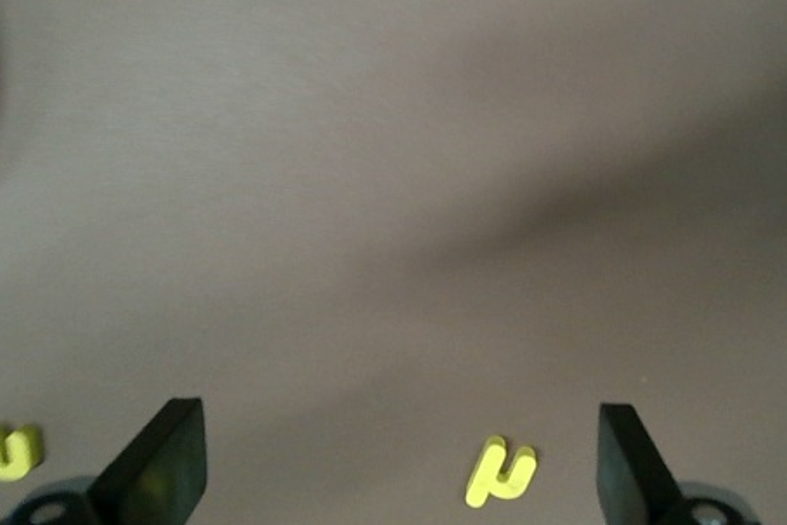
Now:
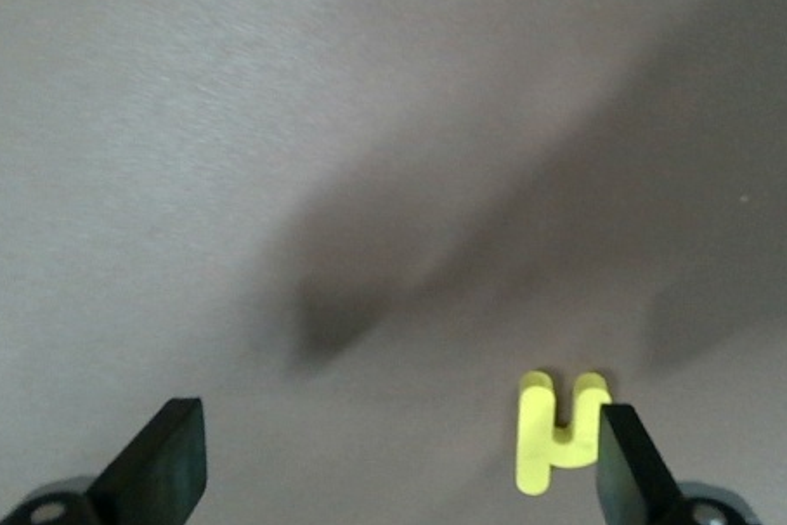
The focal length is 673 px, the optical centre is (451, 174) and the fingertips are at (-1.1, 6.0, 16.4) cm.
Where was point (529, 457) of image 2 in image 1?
[478, 484]
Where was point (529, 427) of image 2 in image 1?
[484, 466]
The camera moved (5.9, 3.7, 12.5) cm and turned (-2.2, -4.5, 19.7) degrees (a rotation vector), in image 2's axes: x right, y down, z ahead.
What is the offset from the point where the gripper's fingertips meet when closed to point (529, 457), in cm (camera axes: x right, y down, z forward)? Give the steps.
In image 1: (478, 484)
Lens distortion: small
With the camera's turn undone = (478, 484) rotated by (2.2, 4.5, -19.7) degrees = (628, 421)
Shift in x = 628 - 529 = 99 px
Pixels from centre = 628 - 451 = 177 px
Depth = (focal length × move right - pixels from centre × move ahead) / shift = (673 × 5.9 - 177 × 12.5) / 99 = (3970.7 - 2212.5) / 99 = 1758.2 / 99 = 17.8 cm
Right of the camera = (x - centre x) × depth / focal length = (529 - 451) × 17.8 / 673 = 2.1 cm
Down from the camera = (y - centre y) × depth / focal length = (457 - 174) × 17.8 / 673 = 7.5 cm
From the fingertips = (right, down, depth) - fingertips = (2.1, 7.5, 17.8) - (-1.1, 6.0, 16.4) = (3.2, 1.5, 1.4) cm
Between the fingers? maybe
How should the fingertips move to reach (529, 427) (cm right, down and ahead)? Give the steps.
In image 1: (484, 466)
Lens distortion: small
With the camera's turn undone = (484, 466) rotated by (2.2, 4.5, -19.7) degrees = (628, 403)
Shift in x = 628 - 529 = 99 px
Pixels from centre = 628 - 451 = 177 px
Depth = (focal length × move right - pixels from centre × move ahead) / shift = (673 × 5.9 - 177 × 12.5) / 99 = (3970.7 - 2212.5) / 99 = 1758.2 / 99 = 17.8 cm
Right of the camera = (x - centre x) × depth / focal length = (529 - 451) × 17.8 / 673 = 2.1 cm
Down from the camera = (y - centre y) × depth / focal length = (427 - 174) × 17.8 / 673 = 6.7 cm
From the fingertips = (right, down, depth) - fingertips = (2.1, 6.7, 17.8) - (-1.1, 6.0, 16.4) = (3.2, 0.7, 1.4) cm
Between the fingers? maybe
